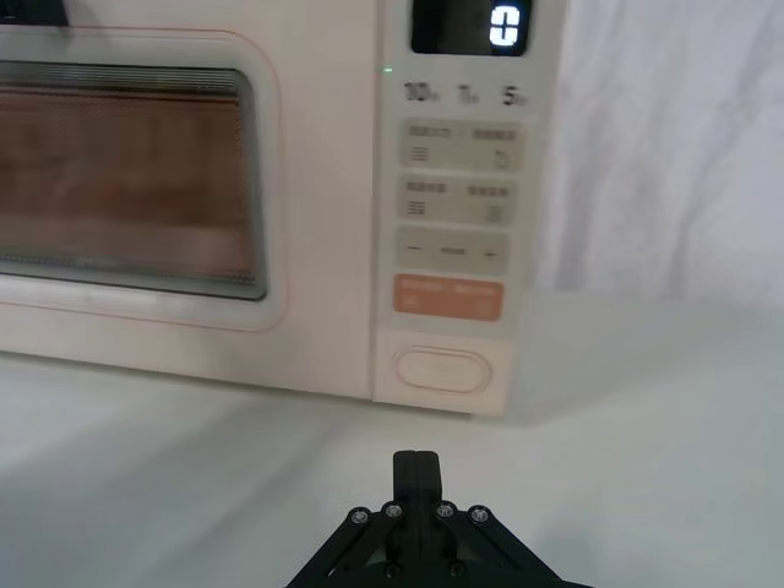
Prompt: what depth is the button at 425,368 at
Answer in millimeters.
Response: 280 mm.

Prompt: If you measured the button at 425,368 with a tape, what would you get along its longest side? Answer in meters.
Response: 0.053 m.

